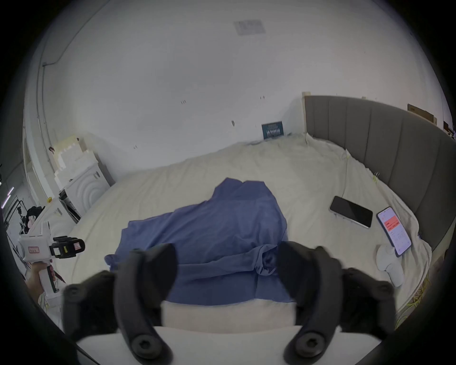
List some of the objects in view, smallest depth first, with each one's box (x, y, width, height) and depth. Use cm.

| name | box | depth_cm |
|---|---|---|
| blue shirt | [105, 178, 187, 127] | 34.5 |
| dark blue box | [262, 121, 22, 18] | 102.7 |

